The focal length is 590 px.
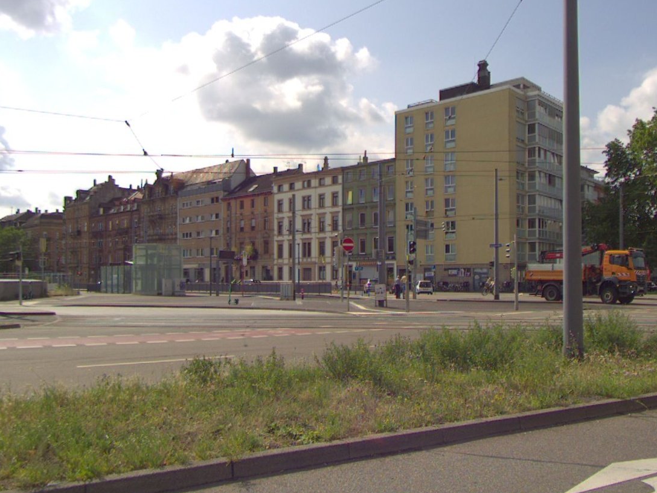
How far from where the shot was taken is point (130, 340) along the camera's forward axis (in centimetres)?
1287

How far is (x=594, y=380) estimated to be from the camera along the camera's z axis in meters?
7.15

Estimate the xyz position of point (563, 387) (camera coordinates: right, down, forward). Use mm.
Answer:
(2733, 1588, 7072)

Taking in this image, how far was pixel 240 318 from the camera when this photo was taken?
19971mm

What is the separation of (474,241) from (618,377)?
65876 millimetres

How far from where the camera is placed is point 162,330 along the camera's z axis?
49.8 ft

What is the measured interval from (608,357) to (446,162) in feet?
222

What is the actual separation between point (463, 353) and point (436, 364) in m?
0.44

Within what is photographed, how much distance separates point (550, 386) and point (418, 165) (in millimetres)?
71420

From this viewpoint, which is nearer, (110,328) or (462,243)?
(110,328)

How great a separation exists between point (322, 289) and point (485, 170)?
2953cm

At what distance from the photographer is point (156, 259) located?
4912 centimetres

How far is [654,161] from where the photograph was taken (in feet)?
230

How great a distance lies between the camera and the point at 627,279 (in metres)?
38.8

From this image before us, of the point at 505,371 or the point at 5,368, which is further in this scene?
the point at 5,368

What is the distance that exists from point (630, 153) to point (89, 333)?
7090cm

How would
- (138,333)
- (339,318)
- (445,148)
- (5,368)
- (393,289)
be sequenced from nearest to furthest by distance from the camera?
(5,368) < (138,333) < (339,318) < (393,289) < (445,148)

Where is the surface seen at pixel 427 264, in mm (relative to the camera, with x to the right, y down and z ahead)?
(10907, 1923, 67076)

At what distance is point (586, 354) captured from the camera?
8.58m

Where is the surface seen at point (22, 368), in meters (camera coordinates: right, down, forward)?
(-4.77, 1.83, 8.93)

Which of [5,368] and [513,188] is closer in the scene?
[5,368]

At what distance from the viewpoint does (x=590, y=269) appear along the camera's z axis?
40307 millimetres

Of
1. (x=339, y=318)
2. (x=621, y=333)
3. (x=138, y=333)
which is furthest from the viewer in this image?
(x=339, y=318)
